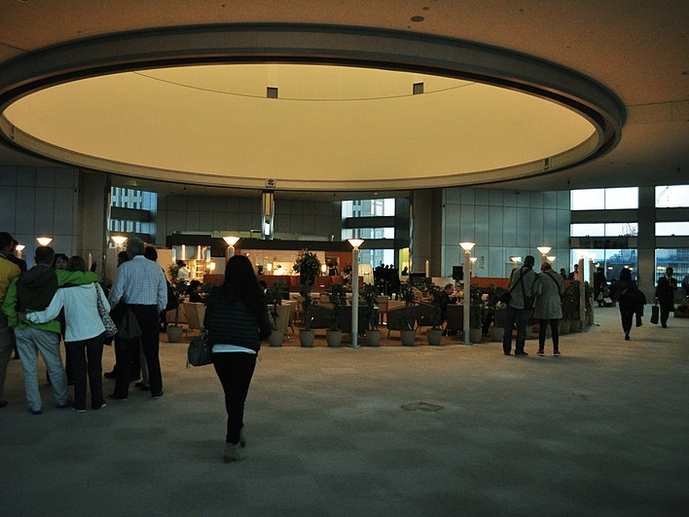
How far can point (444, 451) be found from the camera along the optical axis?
460cm

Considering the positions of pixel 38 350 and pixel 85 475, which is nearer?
pixel 85 475

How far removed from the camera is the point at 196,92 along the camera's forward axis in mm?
16594

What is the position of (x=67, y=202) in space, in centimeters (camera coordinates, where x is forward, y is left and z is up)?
(2209, 989, 202)

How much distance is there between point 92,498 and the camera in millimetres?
3545

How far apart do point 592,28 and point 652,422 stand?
232 inches

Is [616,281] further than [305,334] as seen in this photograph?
Yes

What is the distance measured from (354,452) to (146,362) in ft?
10.0

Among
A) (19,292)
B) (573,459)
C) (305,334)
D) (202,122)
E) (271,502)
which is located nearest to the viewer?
(271,502)

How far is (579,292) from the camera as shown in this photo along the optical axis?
565 inches

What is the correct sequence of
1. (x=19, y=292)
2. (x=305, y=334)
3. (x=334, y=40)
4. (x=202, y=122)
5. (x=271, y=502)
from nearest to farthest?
1. (x=271, y=502)
2. (x=19, y=292)
3. (x=334, y=40)
4. (x=305, y=334)
5. (x=202, y=122)

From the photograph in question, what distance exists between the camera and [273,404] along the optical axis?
20.0ft

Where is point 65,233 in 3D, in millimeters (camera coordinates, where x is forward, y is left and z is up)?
(22078, 9948, 903)

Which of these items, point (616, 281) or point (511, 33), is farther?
point (616, 281)

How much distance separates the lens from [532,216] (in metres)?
28.0

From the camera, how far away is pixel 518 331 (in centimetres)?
993

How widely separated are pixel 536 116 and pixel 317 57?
8.87 m

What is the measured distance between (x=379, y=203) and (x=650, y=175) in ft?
53.6

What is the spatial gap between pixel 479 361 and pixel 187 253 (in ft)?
56.7

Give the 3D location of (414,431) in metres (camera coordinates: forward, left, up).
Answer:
(5.15, -0.58, -1.44)

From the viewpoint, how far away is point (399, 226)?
35.7 meters

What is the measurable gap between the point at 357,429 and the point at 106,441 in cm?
198

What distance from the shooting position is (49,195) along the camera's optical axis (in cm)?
2200
